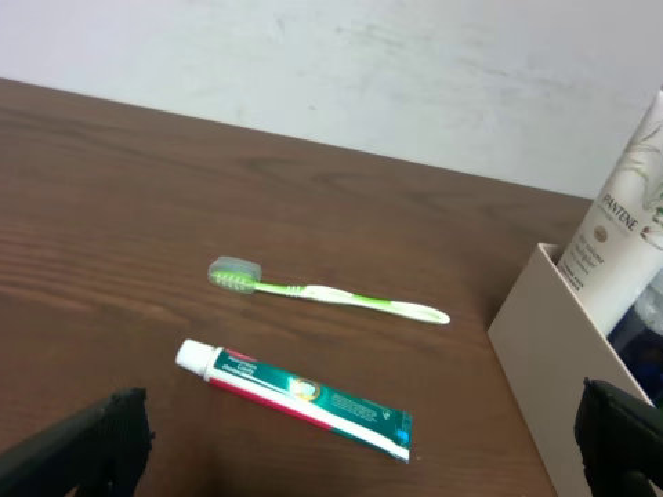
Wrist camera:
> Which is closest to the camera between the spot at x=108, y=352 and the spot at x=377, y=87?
spot at x=108, y=352
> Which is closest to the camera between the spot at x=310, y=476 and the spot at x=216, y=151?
spot at x=310, y=476
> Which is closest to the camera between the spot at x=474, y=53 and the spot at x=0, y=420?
spot at x=0, y=420
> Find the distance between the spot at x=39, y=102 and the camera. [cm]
51.7
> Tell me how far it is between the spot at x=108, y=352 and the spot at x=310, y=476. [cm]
14.1
